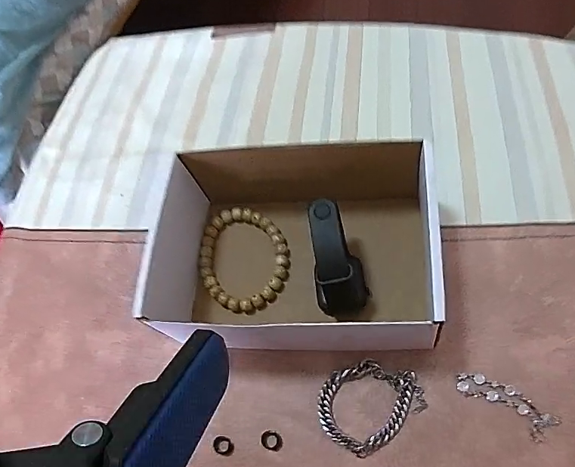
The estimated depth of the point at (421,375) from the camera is 29 cm.
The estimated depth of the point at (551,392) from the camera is 26 cm.
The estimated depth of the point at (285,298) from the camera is 33 cm.
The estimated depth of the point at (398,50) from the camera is 42 cm.
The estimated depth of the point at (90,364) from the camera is 35 cm.
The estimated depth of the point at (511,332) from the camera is 28 cm.
